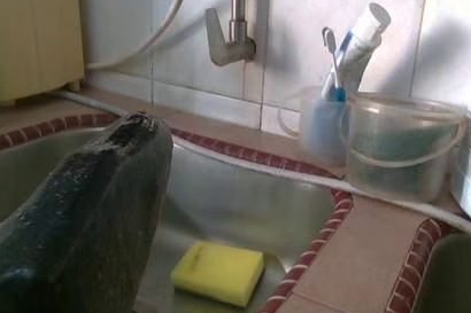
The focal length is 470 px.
(1) Please, the length of the yellow sponge @ (219, 272)?
A. 95 mm B. 177 mm
Solution: A. 95 mm
(2) Does a 30 mm opening suffice to grasp the yellow sponge @ (219, 272) across its width?
A. Yes B. No
Solution: B. No
(3) How far away from the viewer does the yellow sponge @ (219, 272) sit?
A. 537 mm B. 339 mm
Solution: A. 537 mm
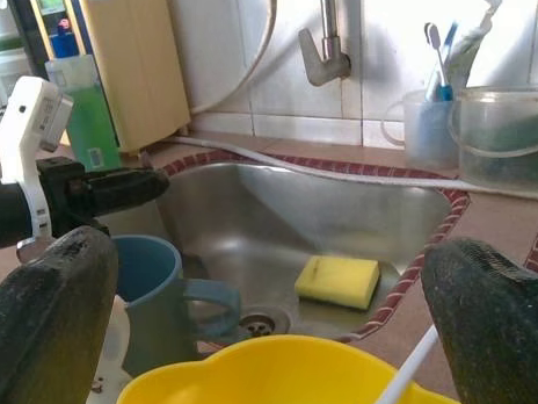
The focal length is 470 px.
(4) How far away from the viewer does the yellow sponge sit?
A. 591 mm B. 309 mm
Solution: A. 591 mm
